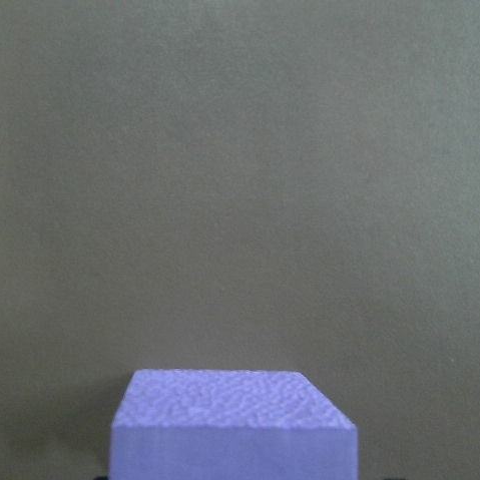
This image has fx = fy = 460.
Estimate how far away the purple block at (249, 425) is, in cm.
11.2
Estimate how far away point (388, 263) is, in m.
0.18
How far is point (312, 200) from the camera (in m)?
0.18
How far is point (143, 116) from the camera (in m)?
0.18
